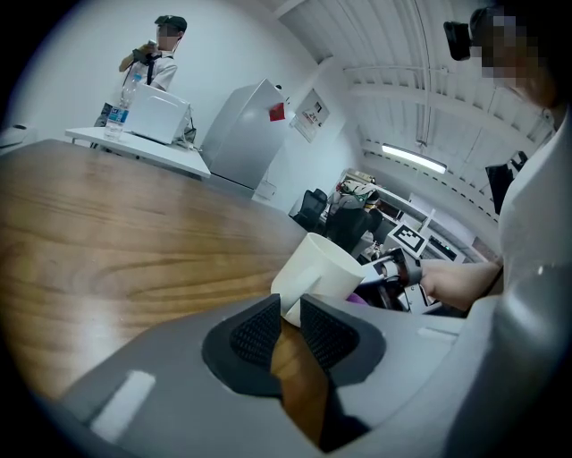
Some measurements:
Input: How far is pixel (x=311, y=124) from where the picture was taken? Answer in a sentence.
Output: Pixel (x=311, y=124) sits about 1.59 m away.
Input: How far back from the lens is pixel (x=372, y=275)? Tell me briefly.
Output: Estimated at 0.18 m.
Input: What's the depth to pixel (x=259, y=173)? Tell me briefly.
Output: 1.23 m from the camera.
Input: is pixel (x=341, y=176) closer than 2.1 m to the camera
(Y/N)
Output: N.
